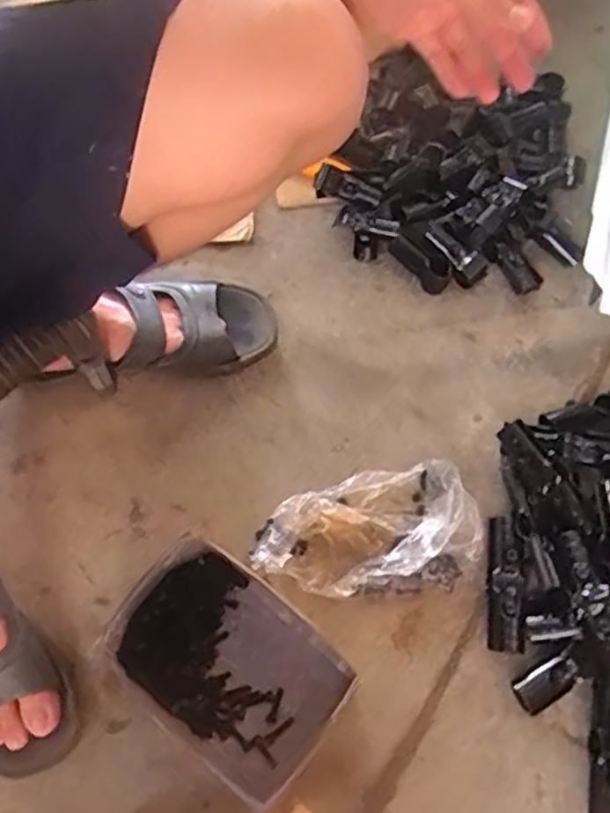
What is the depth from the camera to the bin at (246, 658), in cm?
61.4
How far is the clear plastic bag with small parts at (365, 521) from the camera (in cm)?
67.5
